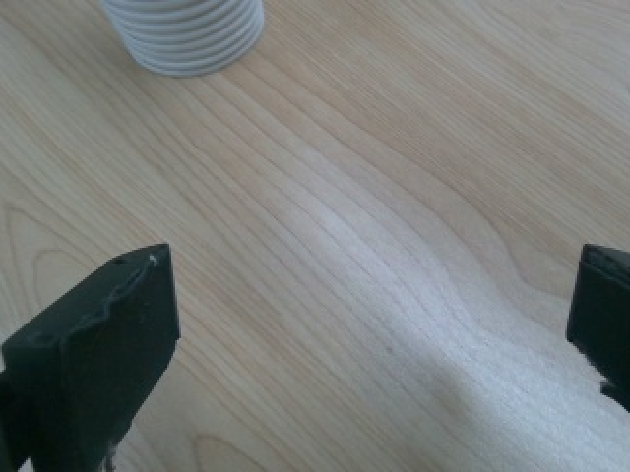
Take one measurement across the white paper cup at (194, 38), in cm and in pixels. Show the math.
Physical size ≈ 6.1 cm
Edge pixels: (123, 38), (256, 38)
Apparent size = 256 - 123 = 133 px
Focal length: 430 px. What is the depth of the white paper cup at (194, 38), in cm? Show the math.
Depth = focal length × physical size / apparent size = 430 × 6.1 / 133 = 19.7 cm
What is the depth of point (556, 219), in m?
0.168
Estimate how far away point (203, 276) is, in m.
0.164
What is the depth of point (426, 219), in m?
0.170
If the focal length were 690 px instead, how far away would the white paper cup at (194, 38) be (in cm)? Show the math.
Depth = focal length × physical size / apparent size = 690 × 6.1 / 133 = 31.6 cm
